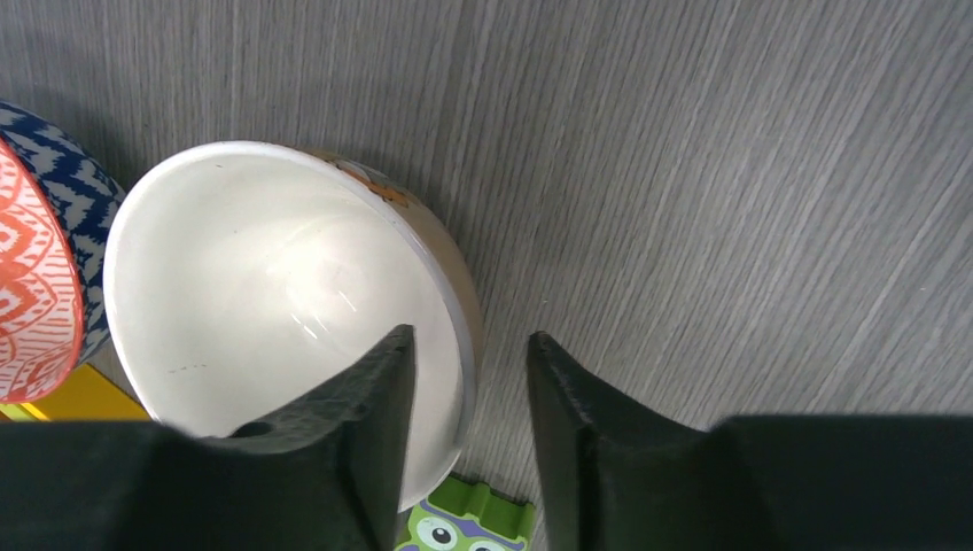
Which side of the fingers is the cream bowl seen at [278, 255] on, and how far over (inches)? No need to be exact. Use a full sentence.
The arm's lateral step to align the jaws with the cream bowl seen at [278, 255] is 3 inches left.

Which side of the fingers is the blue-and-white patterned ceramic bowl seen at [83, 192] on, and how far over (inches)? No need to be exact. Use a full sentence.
The arm's lateral step to align the jaws with the blue-and-white patterned ceramic bowl seen at [83, 192] is 5 inches left.

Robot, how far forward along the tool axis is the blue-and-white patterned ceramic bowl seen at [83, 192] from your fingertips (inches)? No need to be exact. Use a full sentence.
Depth-wise, along the approach, the blue-and-white patterned ceramic bowl seen at [83, 192] lies in front of the fingers by 2 inches.

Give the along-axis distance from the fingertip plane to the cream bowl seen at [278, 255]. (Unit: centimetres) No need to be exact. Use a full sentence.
Along the gripper's pointing direction, the cream bowl seen at [278, 255] lies ahead of the fingertips by 4 centimetres.

